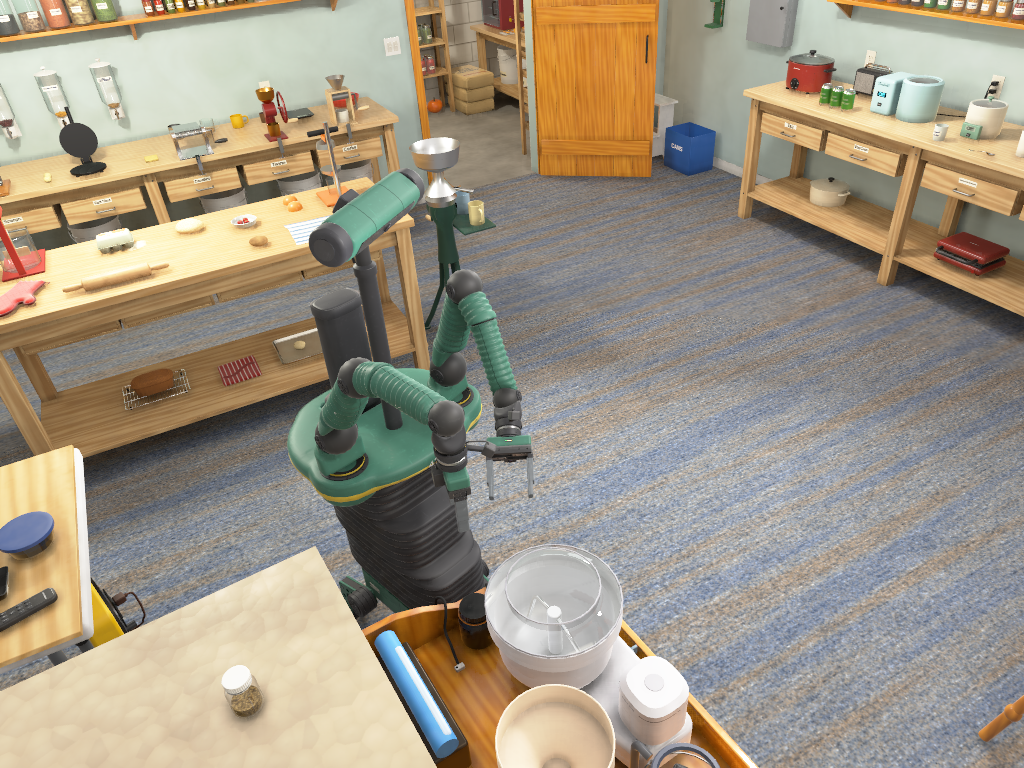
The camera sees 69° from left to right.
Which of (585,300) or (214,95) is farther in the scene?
(214,95)

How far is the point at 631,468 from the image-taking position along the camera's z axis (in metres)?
3.33

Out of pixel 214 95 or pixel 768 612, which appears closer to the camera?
pixel 768 612

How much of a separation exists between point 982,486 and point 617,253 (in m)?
2.69

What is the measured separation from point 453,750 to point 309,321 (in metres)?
3.07

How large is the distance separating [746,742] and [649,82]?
489.2 cm

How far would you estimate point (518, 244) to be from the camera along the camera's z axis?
17.389ft

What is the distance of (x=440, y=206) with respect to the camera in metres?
3.85

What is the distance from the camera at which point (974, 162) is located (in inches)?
146.16

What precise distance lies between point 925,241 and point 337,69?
13.318 ft

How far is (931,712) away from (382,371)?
6.756 feet

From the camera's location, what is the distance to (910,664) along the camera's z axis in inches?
97.08

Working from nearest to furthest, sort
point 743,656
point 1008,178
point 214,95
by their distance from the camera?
point 743,656 → point 1008,178 → point 214,95

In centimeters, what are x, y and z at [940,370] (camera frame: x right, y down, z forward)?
(218.2, -6.9, 377.1)

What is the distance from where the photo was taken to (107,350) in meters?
4.46

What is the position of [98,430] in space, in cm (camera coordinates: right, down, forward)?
(-194.2, 21.8, 347.7)

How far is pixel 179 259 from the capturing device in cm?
330.2

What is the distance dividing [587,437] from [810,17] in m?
3.53

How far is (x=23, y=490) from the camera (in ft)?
6.73

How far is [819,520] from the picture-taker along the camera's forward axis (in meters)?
3.00

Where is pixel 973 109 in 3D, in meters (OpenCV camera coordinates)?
(2.397, -1.426, 3.847)

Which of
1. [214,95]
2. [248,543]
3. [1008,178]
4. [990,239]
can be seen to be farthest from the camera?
[214,95]

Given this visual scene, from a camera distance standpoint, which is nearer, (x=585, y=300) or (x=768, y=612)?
(x=768, y=612)
